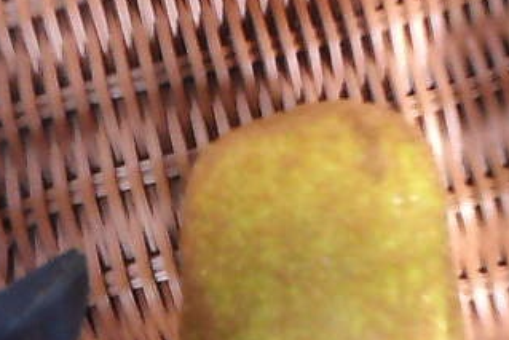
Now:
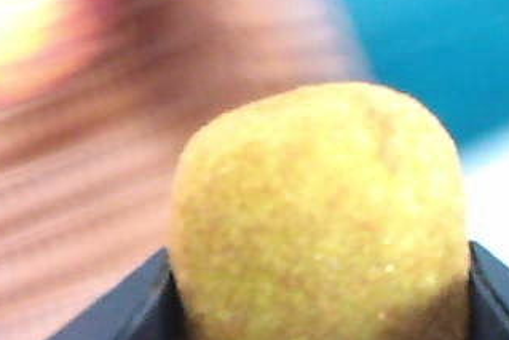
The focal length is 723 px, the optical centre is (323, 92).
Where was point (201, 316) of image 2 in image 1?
moved
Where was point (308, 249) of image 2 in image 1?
moved
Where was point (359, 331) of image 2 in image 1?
moved
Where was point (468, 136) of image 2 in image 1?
out of view
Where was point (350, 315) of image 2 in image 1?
moved
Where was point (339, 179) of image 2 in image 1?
moved
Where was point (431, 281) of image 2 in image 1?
moved
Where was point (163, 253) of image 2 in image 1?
moved
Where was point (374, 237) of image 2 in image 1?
moved
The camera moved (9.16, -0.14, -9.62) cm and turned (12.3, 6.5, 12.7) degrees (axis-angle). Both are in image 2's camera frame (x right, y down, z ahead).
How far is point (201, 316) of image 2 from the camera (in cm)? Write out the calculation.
Same point in image 1: it moved, so can't triangulate
Depth ≈ 10.3 cm
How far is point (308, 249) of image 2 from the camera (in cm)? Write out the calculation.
Same point in image 1: it moved, so can't triangulate
Depth ≈ 9.9 cm
